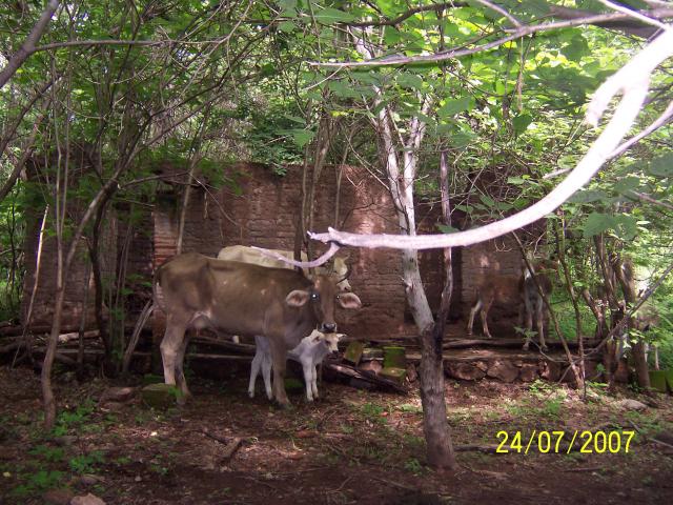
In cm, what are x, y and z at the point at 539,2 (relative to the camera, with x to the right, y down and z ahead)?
(80, -98, 237)

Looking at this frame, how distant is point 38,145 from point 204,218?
240 cm

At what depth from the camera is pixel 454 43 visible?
4160 mm

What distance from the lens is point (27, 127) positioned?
771 centimetres

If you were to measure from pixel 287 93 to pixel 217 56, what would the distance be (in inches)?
182

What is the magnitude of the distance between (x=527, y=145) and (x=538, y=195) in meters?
0.92

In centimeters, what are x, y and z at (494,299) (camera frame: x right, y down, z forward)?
(262, 77, 1002)

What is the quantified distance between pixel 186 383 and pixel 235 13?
4400 millimetres

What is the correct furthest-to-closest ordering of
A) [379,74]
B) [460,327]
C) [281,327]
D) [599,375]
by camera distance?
[460,327], [599,375], [281,327], [379,74]

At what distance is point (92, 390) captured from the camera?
660 cm

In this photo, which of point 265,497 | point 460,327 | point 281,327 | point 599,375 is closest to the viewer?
point 265,497

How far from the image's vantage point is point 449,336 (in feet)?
32.3

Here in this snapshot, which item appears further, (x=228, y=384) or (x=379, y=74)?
(x=228, y=384)

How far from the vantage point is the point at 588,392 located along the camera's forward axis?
834 cm

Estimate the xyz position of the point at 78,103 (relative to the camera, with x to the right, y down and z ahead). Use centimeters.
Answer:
(-283, -163, 664)

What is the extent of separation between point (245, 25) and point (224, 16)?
0.39 meters

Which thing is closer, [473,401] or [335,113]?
[335,113]

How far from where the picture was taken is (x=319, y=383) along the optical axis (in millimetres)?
7898

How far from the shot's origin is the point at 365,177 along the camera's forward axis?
30.7ft

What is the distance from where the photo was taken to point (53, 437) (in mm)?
5102

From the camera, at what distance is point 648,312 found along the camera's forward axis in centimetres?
862

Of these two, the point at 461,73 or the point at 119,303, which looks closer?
the point at 461,73

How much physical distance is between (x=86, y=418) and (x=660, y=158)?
5290 millimetres
